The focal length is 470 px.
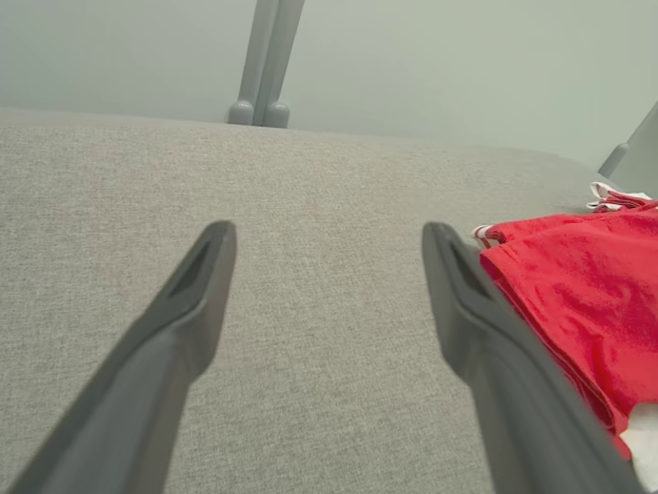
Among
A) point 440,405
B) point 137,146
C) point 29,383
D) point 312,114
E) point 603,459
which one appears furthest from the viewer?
point 312,114

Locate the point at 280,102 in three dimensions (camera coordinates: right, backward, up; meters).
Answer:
(-0.075, -0.699, 0.224)

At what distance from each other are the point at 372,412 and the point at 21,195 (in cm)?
23.4

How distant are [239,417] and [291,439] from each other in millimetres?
26

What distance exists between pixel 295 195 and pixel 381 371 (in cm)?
14.5

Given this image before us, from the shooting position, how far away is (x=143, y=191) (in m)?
0.297

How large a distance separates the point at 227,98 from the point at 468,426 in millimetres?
568

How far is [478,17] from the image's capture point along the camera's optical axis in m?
0.696

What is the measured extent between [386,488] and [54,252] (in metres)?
0.204

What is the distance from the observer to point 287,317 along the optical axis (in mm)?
260

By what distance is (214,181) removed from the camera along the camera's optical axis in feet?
1.069

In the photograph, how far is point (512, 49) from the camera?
753mm

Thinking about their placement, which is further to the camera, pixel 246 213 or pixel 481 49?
pixel 481 49

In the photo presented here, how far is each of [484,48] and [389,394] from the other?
669mm

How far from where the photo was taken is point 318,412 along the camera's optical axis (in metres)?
0.228

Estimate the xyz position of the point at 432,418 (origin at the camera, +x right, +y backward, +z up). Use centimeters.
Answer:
(5.4, -24.7, -8.8)

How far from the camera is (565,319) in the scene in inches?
12.14

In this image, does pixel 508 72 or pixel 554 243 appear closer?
pixel 554 243

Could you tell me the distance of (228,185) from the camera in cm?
32.7

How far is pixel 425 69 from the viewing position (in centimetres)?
73.4

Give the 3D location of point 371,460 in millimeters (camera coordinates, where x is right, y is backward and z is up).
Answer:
(20, -222, -98)

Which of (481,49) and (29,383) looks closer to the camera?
(29,383)

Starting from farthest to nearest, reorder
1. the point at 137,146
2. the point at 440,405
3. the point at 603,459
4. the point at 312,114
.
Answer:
the point at 312,114, the point at 137,146, the point at 440,405, the point at 603,459
